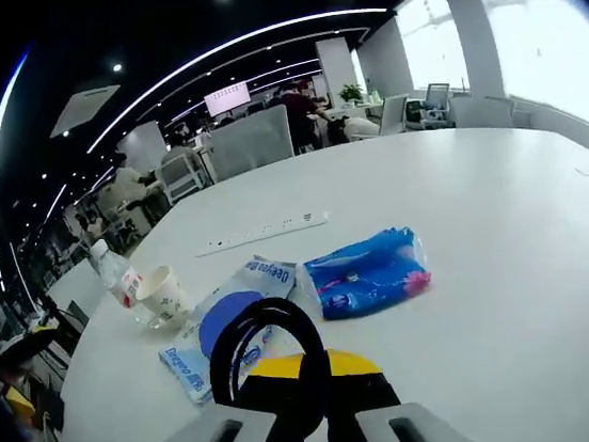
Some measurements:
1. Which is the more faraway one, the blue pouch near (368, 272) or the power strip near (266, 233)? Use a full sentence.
Looking at the blue pouch near (368, 272) and the power strip near (266, 233), the one further back is the power strip.
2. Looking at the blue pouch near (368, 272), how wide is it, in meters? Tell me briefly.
In reality, the blue pouch near (368, 272) is 0.084m wide.
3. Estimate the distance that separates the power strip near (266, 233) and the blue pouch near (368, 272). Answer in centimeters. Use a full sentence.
Going straight from the power strip near (266, 233) to the blue pouch near (368, 272) covers 26.6cm.
